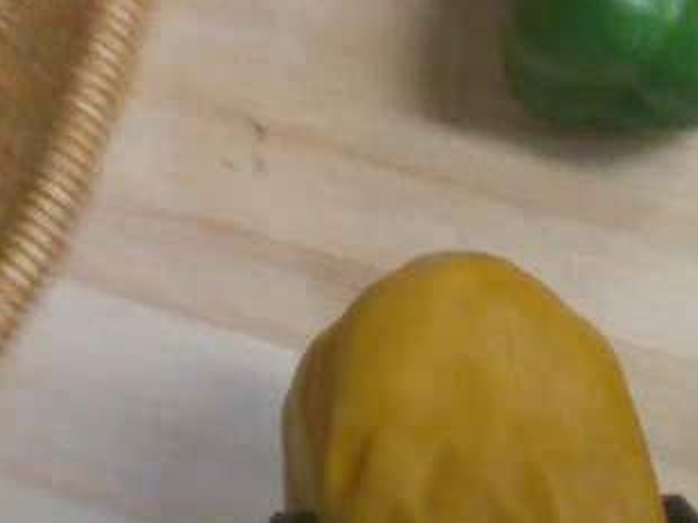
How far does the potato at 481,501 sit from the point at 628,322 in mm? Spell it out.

one hundred sixty-five millimetres

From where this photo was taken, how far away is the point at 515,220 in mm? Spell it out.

three hundred twenty-three millimetres

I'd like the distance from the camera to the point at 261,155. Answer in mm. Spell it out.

three hundred twenty-five millimetres

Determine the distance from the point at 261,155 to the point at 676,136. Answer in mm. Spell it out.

ninety-six millimetres

